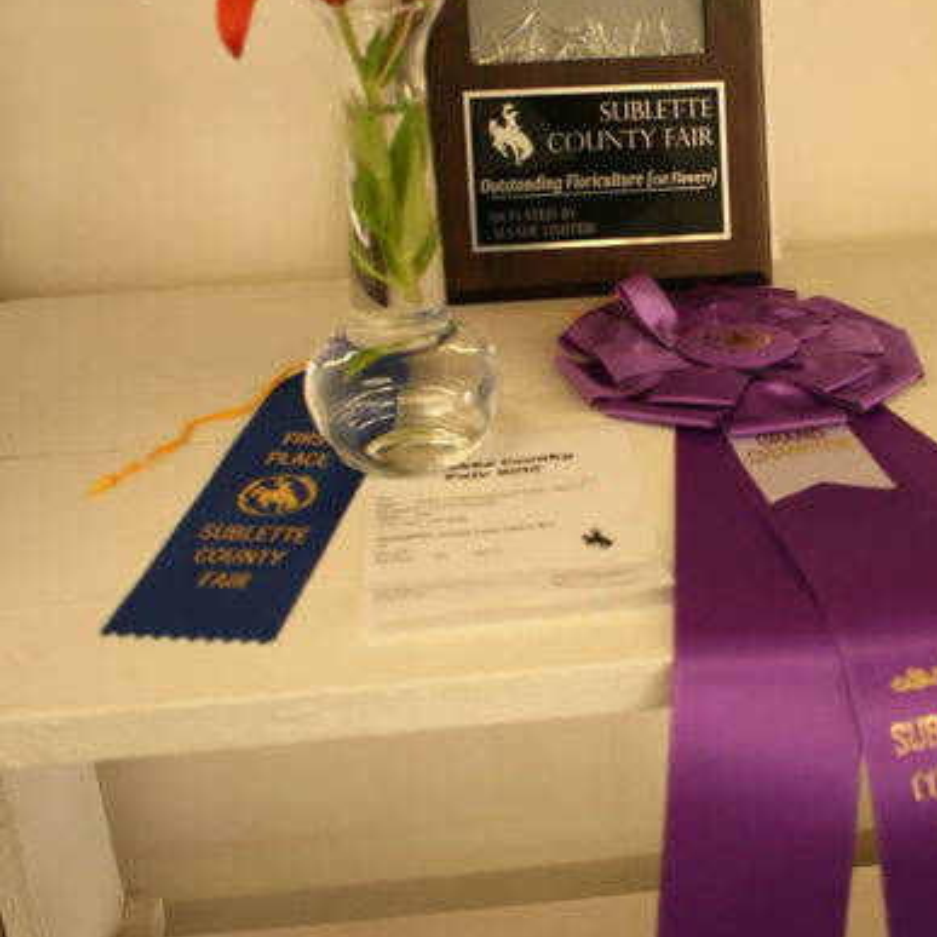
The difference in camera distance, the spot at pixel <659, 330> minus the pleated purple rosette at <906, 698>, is 0.186 m.
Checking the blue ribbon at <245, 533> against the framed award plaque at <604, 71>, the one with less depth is the blue ribbon.
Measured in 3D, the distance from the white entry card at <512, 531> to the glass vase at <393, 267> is 0.122 m.
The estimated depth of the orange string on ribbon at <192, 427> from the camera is 0.894 m.
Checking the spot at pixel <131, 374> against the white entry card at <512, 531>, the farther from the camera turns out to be the spot at pixel <131, 374>.
